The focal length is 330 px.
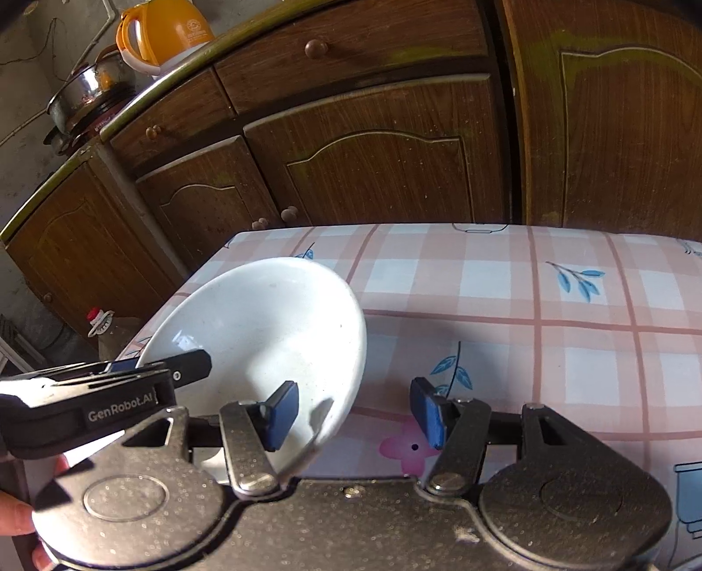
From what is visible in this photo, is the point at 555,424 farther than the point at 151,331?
No

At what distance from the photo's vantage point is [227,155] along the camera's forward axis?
0.474 meters

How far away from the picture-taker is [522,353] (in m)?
0.165

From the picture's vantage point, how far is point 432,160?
393 mm

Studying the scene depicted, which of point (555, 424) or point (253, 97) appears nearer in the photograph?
point (555, 424)

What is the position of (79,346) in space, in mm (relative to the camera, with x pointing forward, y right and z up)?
(1253, -1416, -196)

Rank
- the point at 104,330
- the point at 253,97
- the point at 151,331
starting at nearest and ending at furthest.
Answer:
the point at 151,331 → the point at 253,97 → the point at 104,330

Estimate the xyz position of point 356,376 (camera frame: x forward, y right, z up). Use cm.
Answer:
(11.6, 0.2, -2.4)

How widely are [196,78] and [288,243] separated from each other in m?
0.354

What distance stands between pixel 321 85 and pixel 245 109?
5.20 inches

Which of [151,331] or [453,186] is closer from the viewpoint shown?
[151,331]

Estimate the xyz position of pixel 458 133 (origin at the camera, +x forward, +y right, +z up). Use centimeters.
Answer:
(35.2, 13.3, 21.9)

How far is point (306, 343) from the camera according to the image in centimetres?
18.1

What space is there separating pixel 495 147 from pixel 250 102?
34.9 centimetres

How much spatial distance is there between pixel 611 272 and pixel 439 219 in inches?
12.25

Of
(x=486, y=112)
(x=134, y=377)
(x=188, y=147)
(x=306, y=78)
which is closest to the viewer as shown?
(x=134, y=377)

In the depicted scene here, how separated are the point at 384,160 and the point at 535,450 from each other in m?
0.427

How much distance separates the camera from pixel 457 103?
32.1cm

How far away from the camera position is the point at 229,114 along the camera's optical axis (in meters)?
0.421

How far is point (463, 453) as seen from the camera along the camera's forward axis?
0.219ft

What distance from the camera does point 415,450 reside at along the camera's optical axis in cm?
15.2

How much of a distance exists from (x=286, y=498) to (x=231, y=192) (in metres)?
0.577

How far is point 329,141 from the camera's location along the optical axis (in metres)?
0.418
